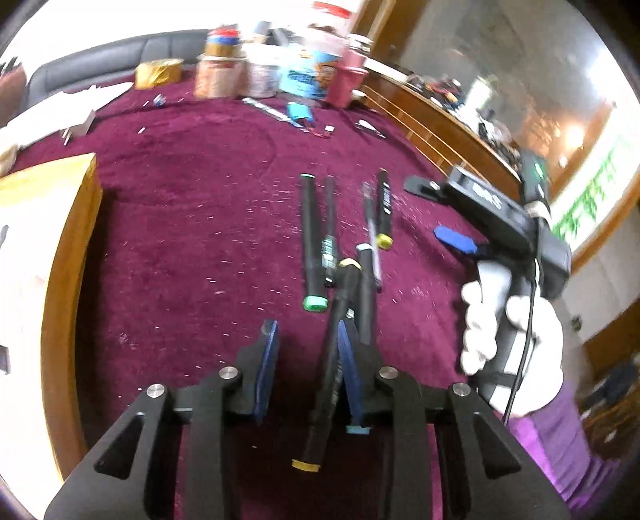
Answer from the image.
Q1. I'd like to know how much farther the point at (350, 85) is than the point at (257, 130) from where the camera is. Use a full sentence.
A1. From the camera, the point at (350, 85) is more distant than the point at (257, 130) by 12.1 centimeters.

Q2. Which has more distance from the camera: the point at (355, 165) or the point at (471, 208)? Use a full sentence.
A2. From the camera's viewpoint, the farther of the point at (471, 208) and the point at (355, 165) is the point at (355, 165).

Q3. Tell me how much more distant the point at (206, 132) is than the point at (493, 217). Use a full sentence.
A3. Behind the point at (493, 217), at a greater camera distance, sits the point at (206, 132), by 12.7 centimeters.

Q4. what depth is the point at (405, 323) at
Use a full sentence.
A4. In this image, the depth of the point at (405, 323) is roughly 18.8 centimeters.

